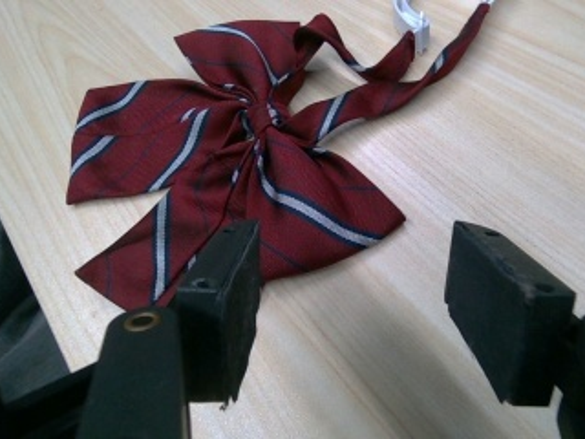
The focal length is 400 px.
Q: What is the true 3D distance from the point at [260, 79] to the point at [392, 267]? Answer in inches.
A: 3.8 inches
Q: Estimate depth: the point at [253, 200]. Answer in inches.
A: 5.9 inches
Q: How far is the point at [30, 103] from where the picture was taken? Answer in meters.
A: 0.221 meters
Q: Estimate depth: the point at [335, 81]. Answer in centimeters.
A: 18.0 centimeters
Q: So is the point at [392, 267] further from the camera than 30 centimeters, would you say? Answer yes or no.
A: no
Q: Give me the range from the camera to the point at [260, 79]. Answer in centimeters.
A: 16.9 centimeters
